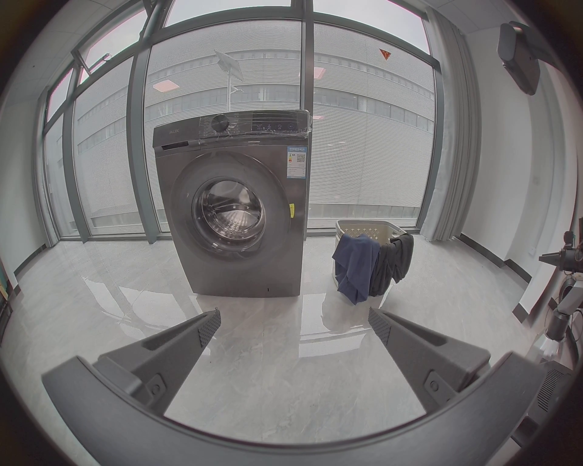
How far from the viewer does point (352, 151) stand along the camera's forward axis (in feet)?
4.05

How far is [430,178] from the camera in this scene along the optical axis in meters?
1.36

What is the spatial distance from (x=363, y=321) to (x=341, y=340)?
15.8 cm

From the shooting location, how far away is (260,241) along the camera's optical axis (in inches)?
25.10

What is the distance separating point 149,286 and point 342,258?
1.17 m

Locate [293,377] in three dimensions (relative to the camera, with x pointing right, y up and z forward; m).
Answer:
(0.010, -0.518, 0.441)

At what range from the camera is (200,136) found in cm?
43.9

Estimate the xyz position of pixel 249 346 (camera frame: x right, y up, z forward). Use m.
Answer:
(-0.169, -0.464, 0.549)

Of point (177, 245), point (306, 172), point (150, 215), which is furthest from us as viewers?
point (150, 215)

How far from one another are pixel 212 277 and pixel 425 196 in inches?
86.07

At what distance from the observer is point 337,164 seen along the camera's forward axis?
1276mm

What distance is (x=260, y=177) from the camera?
0.53m

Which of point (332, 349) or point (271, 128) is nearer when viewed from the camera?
point (271, 128)

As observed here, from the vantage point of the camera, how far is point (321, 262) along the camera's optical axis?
1101 millimetres

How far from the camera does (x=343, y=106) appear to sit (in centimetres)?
106.0

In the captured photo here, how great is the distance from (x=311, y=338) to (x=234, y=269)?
45.6cm

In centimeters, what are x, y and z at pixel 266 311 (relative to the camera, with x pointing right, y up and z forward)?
(-12.0, -38.4, 71.8)

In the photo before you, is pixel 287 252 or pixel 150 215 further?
pixel 150 215

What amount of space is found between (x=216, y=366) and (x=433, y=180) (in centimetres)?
232.9

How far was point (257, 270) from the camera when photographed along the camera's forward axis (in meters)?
0.70

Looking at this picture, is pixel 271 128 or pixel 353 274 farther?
pixel 353 274

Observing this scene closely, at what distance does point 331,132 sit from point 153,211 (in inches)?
70.88

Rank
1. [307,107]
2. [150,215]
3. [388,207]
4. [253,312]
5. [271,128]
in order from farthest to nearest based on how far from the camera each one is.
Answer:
[388,207]
[150,215]
[307,107]
[253,312]
[271,128]
